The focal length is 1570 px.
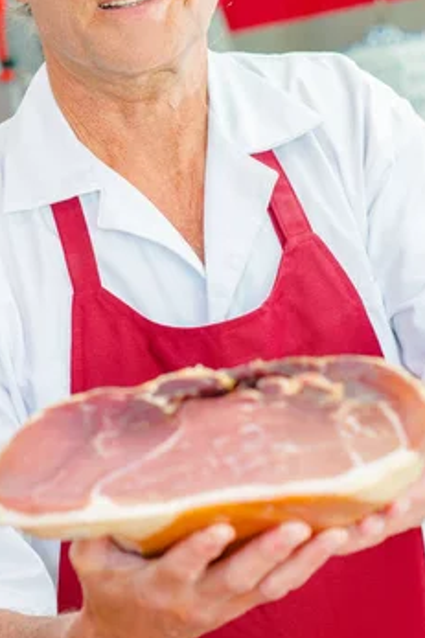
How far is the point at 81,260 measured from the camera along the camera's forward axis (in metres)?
1.65

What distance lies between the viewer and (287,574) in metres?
1.12

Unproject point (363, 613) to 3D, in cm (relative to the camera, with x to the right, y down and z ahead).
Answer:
(15, 30, 162)

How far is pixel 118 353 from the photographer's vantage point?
160cm

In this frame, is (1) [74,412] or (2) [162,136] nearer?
(1) [74,412]

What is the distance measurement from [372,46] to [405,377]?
1.91m

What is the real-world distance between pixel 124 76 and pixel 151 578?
2.12 feet

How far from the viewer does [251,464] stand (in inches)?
42.1

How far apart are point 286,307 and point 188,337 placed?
0.11 metres

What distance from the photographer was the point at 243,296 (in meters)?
1.67

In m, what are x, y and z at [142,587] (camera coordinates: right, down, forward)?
(-0.05, 0.19, 1.10)

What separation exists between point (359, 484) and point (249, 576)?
0.11 meters

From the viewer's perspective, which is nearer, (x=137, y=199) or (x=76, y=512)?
(x=76, y=512)

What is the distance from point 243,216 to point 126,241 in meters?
0.13

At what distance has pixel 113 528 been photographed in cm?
107

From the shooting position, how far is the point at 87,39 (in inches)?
61.2

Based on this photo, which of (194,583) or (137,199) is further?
(137,199)

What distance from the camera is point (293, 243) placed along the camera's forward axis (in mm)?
1668

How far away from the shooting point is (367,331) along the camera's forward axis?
1657 millimetres

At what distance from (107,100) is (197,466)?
2.20 feet

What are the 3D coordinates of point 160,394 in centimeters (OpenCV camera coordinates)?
(-4, 6, 118)
